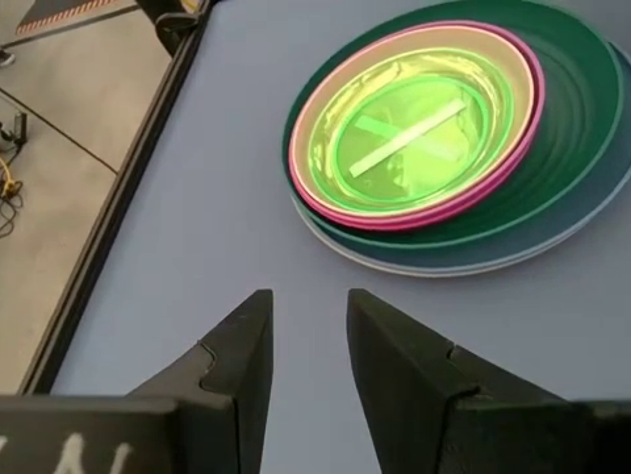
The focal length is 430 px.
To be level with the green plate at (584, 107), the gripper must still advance 21cm.
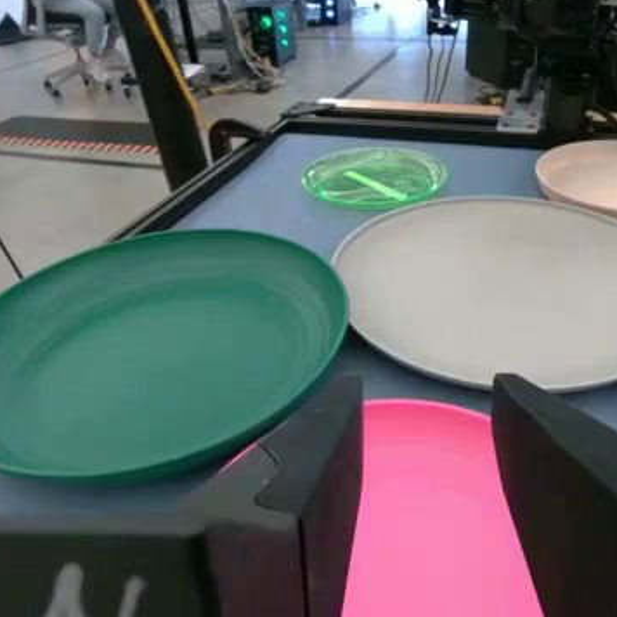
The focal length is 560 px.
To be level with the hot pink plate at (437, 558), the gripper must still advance 10cm.
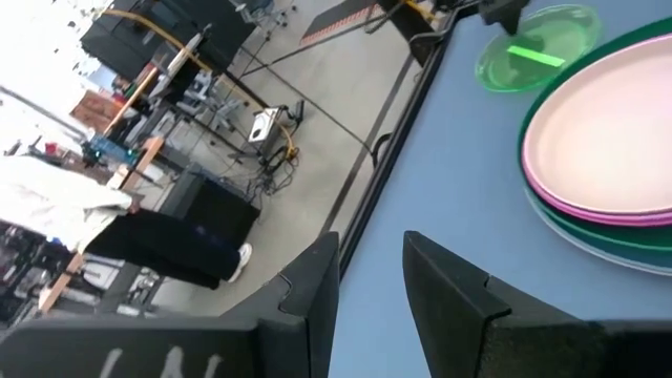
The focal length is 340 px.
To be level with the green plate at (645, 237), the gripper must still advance 14cm.
